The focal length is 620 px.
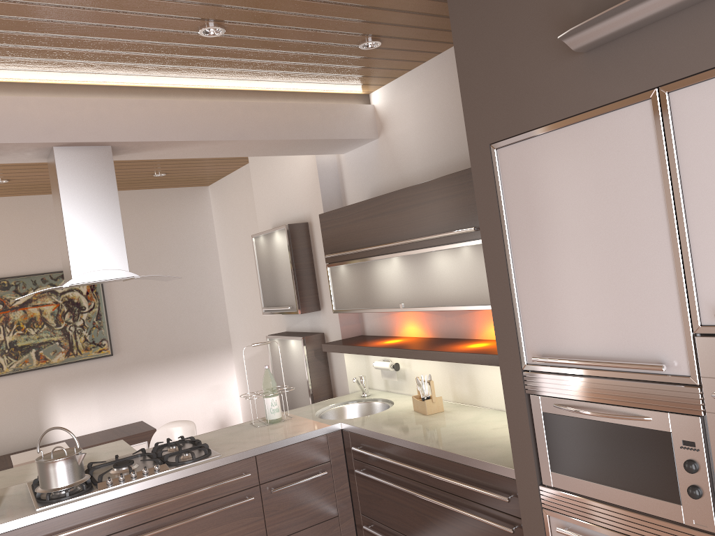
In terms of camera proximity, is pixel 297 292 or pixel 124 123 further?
pixel 297 292

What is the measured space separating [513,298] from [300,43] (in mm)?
1459

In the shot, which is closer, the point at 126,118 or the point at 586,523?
the point at 586,523

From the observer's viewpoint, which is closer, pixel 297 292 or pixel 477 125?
pixel 477 125

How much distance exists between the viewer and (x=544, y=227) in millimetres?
1930

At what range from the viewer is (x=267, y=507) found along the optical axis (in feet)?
9.88

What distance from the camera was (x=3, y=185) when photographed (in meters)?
4.71

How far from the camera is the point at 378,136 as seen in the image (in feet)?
11.9

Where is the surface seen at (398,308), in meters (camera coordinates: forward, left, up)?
(3.12, -0.21, -0.20)

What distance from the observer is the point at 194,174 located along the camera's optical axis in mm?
5402

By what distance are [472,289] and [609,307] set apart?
3.00 ft

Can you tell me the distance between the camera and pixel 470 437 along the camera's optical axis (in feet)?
8.76

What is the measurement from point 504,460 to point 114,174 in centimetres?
213

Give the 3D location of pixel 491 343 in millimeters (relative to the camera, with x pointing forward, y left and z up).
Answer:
(2929, -636, -355)

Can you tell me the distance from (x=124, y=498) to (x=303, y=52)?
2117 mm

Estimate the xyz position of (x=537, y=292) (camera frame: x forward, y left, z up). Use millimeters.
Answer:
(1988, -577, -77)

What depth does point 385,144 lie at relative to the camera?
357cm

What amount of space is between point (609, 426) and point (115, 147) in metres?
2.43

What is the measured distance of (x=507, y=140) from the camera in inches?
79.1

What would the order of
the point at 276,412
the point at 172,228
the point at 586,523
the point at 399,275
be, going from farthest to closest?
the point at 172,228 > the point at 276,412 > the point at 399,275 > the point at 586,523

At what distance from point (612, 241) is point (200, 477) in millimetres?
2095

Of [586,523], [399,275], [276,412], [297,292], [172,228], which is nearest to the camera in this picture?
[586,523]

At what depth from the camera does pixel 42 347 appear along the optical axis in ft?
17.1
